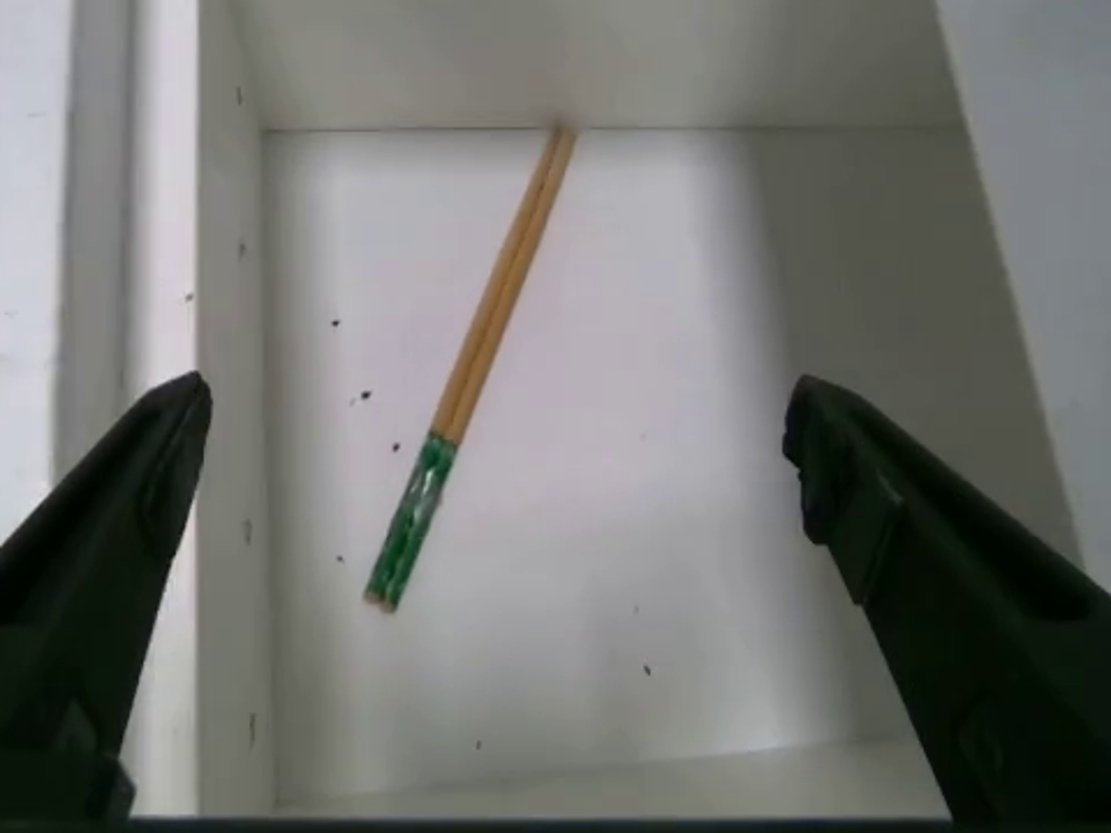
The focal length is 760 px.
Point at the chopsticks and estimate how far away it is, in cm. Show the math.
Pixel: (489, 350)
Edges: (378, 603), (568, 128)
Size in the image = sqrt((568 - 378)**2 + (603 - 128)**2) = 512 px
Actual size ~ 22.5 cm
Depth = focal length * actual size / size in the image = 760 * 22.5 / 512 = 33.4 cm
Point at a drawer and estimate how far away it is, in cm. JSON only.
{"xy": [755, 463], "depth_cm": 31.6}
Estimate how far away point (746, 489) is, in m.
0.313
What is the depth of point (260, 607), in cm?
26.3
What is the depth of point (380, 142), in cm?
34.1
